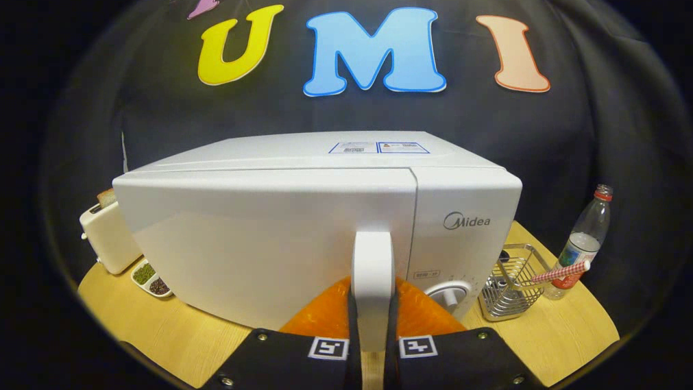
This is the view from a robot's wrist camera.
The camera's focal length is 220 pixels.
The spot at pixel [425, 312] is how far from the microwave seen at [312, 236]? (in centimeters) Digits only. -> 7.7
Is it the upright door handle seen at [373, 277] or the microwave seen at [312, 236] that's closer to the camera? -> upright door handle
Find the distance between the spot at pixel [226, 296] and the camera. (in centimeters) Digits only. -> 17.7
